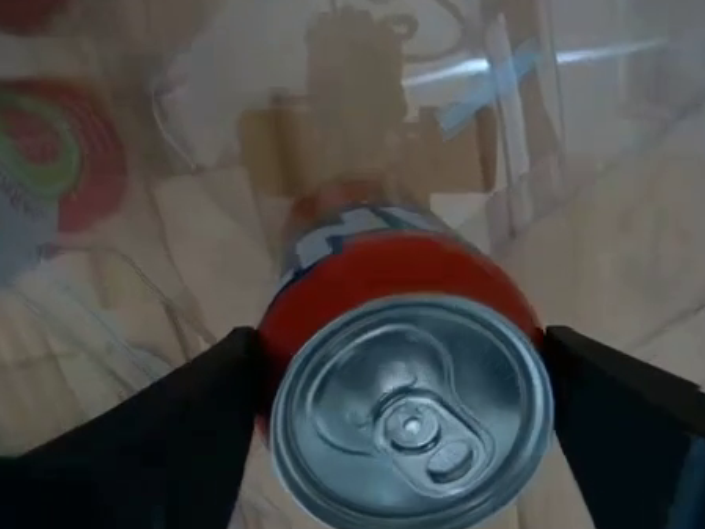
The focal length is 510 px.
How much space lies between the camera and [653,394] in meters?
0.073

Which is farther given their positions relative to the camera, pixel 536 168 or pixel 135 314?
pixel 135 314

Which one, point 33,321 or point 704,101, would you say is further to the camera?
point 33,321

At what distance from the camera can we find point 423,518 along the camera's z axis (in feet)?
0.324

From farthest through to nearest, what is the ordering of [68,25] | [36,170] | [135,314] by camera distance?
[135,314]
[68,25]
[36,170]

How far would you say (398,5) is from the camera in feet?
0.613

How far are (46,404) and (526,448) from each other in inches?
9.55

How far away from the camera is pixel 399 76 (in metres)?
0.196

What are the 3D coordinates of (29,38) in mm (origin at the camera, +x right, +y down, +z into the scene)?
(-124, -87, 191)

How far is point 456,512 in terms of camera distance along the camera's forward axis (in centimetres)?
9.9

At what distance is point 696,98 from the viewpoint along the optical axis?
197mm

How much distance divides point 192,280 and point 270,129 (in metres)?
0.076

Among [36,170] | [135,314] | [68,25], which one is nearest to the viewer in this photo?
[36,170]

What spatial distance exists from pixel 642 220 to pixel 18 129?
23.0 cm

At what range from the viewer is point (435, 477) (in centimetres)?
9.7

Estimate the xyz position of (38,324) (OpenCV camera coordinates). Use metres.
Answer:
(-0.147, 0.028, 0.234)

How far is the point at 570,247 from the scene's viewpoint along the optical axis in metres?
0.219

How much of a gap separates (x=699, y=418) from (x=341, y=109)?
0.164 meters

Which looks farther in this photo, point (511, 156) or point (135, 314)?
point (135, 314)

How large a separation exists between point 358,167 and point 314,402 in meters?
0.131

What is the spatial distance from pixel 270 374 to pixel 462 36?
0.153 meters

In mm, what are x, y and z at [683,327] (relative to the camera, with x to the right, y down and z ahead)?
(151, 29, 231)

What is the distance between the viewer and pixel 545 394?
0.310 feet
